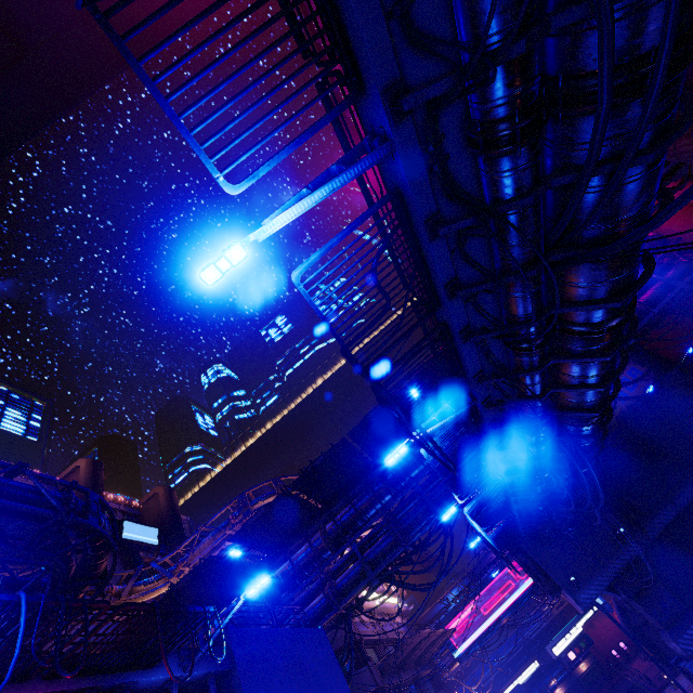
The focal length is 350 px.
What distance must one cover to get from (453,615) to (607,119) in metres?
50.9

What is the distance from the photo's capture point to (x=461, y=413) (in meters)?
10.8

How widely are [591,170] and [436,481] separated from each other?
19.9 meters

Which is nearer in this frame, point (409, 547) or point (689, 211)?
point (409, 547)

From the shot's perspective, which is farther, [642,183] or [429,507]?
[429,507]

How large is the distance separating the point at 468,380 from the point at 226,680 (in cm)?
1246

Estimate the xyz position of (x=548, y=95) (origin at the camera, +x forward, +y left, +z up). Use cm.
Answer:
(491, -286, 355)

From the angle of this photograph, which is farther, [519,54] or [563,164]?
[563,164]

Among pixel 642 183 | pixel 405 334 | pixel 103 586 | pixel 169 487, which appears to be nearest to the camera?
pixel 642 183

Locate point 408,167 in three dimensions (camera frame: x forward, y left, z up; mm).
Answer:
(5070, -911, 2622)

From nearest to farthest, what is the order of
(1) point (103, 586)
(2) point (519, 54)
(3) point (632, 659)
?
(2) point (519, 54), (1) point (103, 586), (3) point (632, 659)

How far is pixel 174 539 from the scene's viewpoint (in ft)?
185

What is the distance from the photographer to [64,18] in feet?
124

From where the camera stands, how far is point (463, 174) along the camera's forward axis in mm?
5754

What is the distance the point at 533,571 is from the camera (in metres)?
25.3

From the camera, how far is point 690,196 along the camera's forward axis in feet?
13.1

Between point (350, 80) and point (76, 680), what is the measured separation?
12850 mm

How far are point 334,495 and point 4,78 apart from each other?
5563 cm

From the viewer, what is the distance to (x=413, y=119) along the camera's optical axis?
4.75 m

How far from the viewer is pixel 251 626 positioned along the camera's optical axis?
2072 cm

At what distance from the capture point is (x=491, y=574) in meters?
41.3

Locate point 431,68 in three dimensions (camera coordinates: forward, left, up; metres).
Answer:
(4.58, -1.12, 3.67)

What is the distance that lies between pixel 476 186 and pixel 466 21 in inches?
96.2
